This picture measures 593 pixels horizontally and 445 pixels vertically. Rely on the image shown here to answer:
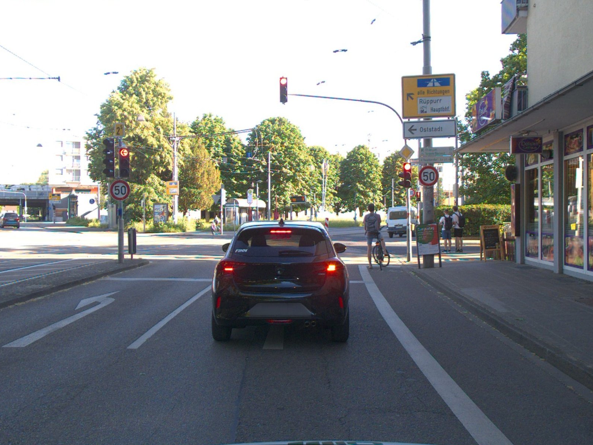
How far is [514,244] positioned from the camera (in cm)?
1824

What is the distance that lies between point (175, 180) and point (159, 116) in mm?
8157

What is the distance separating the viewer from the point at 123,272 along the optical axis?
15.8 meters

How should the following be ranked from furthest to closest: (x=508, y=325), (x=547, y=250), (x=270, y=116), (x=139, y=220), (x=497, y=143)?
1. (x=270, y=116)
2. (x=139, y=220)
3. (x=497, y=143)
4. (x=547, y=250)
5. (x=508, y=325)

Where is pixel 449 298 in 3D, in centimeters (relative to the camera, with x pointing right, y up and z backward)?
(285, -135, -1110)

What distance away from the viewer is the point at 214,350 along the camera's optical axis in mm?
6917

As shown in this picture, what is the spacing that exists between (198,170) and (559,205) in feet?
174

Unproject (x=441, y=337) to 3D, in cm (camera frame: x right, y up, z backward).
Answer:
(189, -142, -775)

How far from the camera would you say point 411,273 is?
53.6ft

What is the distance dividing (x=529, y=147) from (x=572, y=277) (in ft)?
9.94

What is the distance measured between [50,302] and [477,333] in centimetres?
716

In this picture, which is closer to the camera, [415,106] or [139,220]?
[415,106]

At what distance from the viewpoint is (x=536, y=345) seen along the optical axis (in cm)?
703

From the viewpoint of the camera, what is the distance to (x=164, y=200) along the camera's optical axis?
60281mm

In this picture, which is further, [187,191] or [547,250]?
[187,191]

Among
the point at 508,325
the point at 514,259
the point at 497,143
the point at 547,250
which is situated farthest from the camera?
the point at 514,259

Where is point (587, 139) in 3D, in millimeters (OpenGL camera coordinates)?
(6013, 1623, -12299)

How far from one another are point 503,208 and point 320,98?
19.9m

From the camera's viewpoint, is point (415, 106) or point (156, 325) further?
point (415, 106)

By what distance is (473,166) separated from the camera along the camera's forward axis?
131 feet

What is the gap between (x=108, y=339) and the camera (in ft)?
23.9

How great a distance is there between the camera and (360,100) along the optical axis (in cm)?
2068

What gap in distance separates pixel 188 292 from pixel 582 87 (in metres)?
7.89
